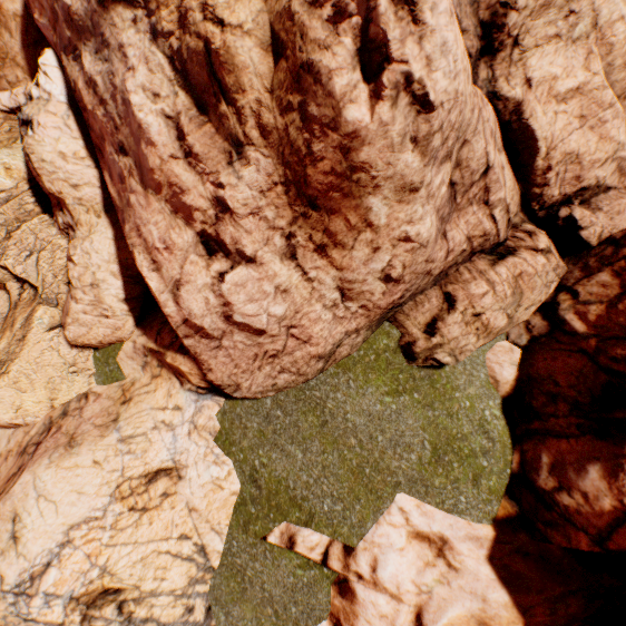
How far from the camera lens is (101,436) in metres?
6.78

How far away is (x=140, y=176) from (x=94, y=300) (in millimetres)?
2962

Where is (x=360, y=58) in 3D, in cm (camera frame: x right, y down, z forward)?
(50, -267, 369)

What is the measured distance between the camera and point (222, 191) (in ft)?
16.0

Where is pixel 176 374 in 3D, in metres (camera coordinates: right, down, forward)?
(-2.70, 1.22, 7.16)

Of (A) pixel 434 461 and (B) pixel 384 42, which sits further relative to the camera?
(A) pixel 434 461

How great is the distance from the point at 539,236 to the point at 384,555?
5.98 metres

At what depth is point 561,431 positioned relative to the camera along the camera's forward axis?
5.46 m

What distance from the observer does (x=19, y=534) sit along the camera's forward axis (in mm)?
5770

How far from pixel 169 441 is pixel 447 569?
5319mm

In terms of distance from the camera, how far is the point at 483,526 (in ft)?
19.1

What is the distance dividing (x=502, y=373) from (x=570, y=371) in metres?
0.99

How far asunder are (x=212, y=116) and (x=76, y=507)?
646cm

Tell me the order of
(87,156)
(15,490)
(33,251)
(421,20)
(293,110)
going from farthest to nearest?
(33,251) > (87,156) > (15,490) > (293,110) > (421,20)

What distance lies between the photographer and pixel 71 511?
595 centimetres

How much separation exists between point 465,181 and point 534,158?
1.40 m

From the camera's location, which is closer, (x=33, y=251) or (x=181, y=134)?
(x=181, y=134)

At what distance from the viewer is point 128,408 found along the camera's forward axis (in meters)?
7.12

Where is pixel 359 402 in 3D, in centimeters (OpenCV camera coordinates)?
(82, 158, 629)

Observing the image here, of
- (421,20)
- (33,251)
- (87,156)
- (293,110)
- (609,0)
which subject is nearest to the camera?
(421,20)

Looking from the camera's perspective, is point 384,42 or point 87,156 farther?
point 87,156

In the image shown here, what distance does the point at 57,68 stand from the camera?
6.56 m

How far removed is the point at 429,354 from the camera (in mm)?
6000
